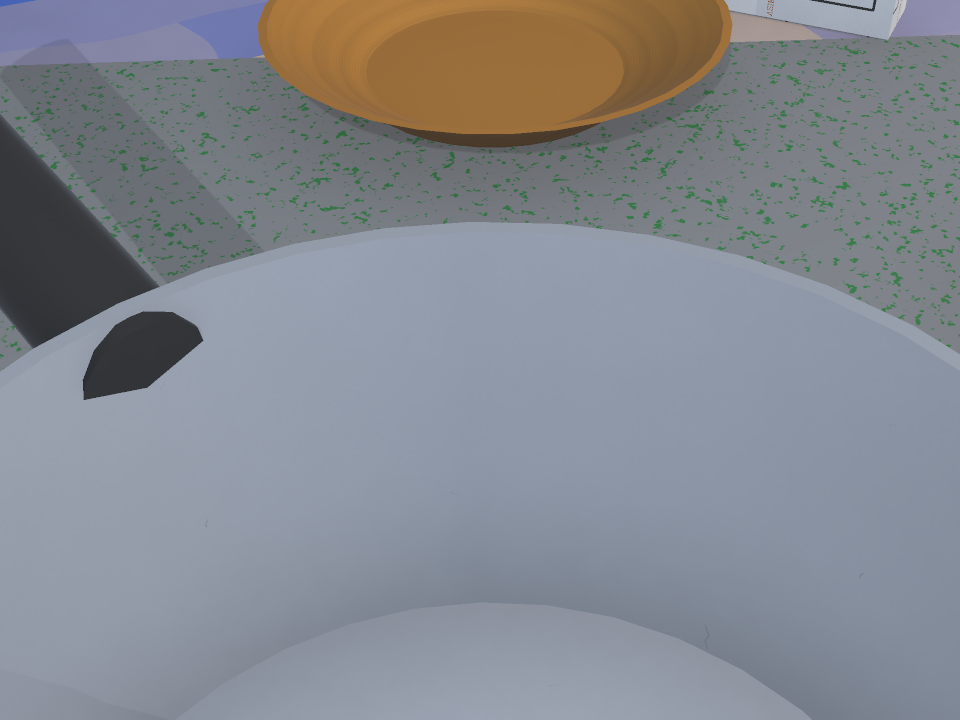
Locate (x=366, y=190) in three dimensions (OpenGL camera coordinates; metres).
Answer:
(-0.035, 0.052, -0.399)

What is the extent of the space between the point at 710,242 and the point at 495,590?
0.149 metres

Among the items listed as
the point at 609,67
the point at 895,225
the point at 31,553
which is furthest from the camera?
the point at 609,67

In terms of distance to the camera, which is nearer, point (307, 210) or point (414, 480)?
point (414, 480)

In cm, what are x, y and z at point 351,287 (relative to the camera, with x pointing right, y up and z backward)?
(-2.1, 1.2, -21.6)

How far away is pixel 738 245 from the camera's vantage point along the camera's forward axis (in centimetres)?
37.4

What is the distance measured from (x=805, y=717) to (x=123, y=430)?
138 mm

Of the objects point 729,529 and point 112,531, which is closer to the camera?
point 112,531

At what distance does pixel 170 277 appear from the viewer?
366 millimetres

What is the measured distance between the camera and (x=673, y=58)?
17.08 inches

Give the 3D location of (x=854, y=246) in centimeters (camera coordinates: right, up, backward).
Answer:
(10.7, 3.3, -37.2)

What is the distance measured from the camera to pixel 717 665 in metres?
0.257

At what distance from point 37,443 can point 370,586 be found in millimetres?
86

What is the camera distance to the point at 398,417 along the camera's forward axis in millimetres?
236

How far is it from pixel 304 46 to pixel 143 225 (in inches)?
3.71

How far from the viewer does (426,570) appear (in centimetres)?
26.2

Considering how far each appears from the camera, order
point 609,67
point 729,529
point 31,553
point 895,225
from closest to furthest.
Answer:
point 31,553
point 729,529
point 895,225
point 609,67

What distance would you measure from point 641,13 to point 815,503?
0.286m

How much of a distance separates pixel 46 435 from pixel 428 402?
0.068m

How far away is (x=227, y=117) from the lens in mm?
435

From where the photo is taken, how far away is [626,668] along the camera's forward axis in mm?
257

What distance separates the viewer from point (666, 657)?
258 millimetres

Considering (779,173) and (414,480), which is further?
(779,173)
